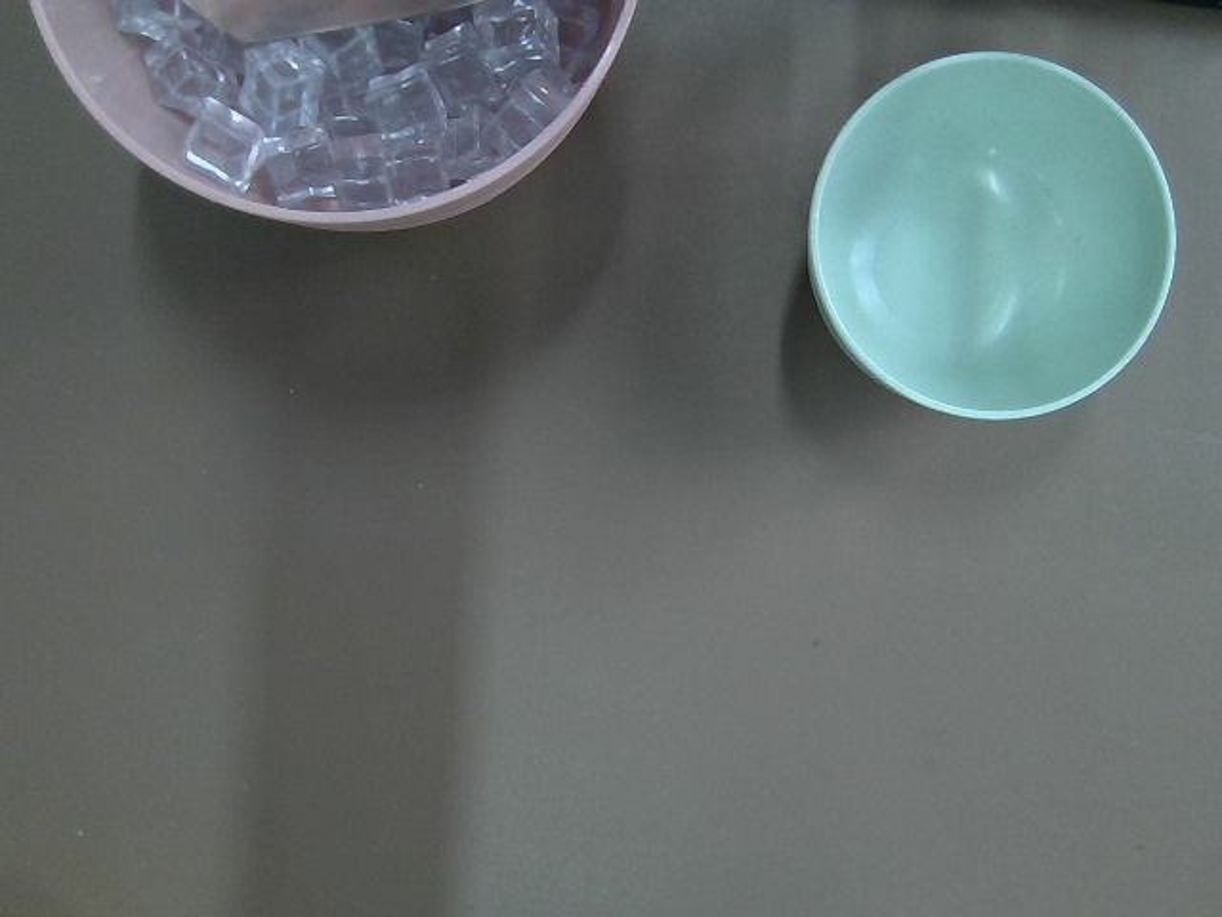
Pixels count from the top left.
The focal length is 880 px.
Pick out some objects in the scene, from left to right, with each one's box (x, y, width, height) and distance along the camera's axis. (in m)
- pink bowl: [31, 0, 607, 231]; 0.294 m
- clear plastic ice cube: [143, 31, 94, 87]; 0.313 m
- clear plastic ice cube: [185, 97, 80, 96]; 0.312 m
- clear plastic ice cube: [239, 40, 88, 96]; 0.313 m
- clear plastic ice cube: [263, 126, 73, 82]; 0.317 m
- clear plastic ice cube: [304, 27, 80, 72]; 0.311 m
- clear plastic ice cube: [330, 134, 65, 76]; 0.318 m
- clear plastic ice cube: [365, 63, 80, 75]; 0.315 m
- clear plastic ice cube: [374, 19, 50, 52]; 0.310 m
- clear plastic ice cube: [388, 136, 63, 67]; 0.317 m
- clear plastic ice cube: [424, 23, 80, 94]; 0.311 m
- clear plastic ice cube: [443, 105, 57, 75]; 0.315 m
- clear plastic ice cube: [487, 67, 88, 90]; 0.308 m
- mint green bowl: [810, 52, 366, 366]; 0.369 m

